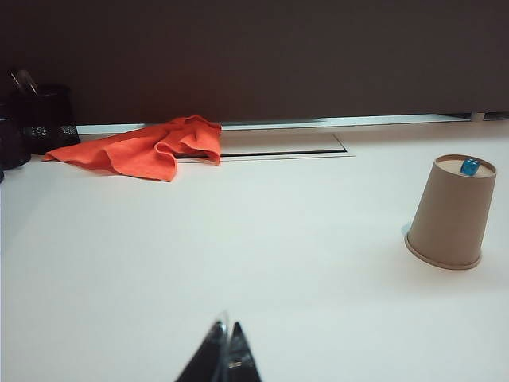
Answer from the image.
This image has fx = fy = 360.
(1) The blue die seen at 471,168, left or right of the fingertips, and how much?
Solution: right by 20 cm
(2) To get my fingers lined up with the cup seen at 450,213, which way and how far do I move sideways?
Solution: right by 18 cm
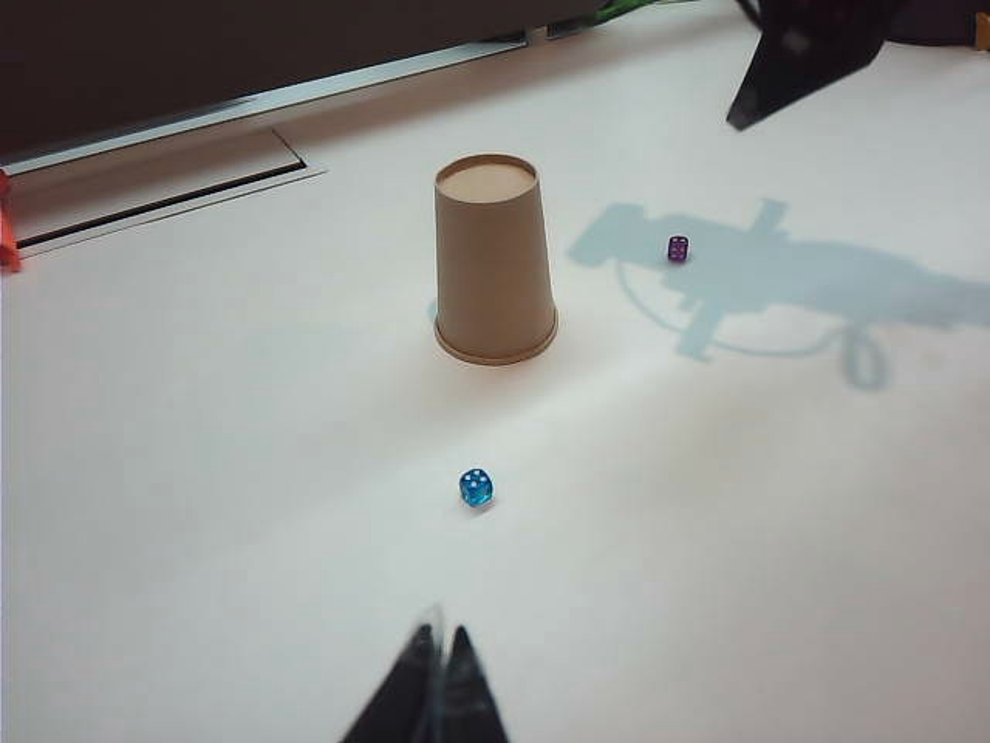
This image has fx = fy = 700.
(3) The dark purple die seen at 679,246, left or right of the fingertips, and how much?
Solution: right by 12 cm
